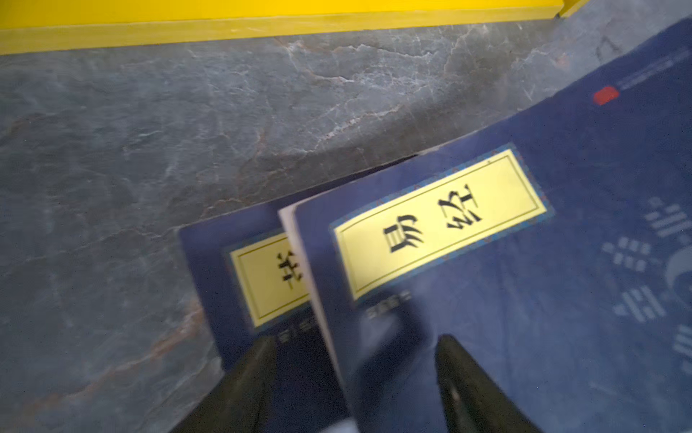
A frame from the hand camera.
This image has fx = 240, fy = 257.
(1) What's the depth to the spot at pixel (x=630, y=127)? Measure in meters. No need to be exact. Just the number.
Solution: 0.12
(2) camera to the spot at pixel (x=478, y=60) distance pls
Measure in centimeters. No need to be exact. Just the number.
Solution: 18
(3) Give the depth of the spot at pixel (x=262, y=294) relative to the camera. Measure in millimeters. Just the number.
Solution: 94
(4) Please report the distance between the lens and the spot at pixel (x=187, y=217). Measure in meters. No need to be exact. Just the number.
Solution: 0.12
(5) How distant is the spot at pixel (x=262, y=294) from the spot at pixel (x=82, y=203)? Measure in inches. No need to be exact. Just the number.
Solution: 4
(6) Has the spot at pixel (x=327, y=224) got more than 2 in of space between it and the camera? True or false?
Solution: True
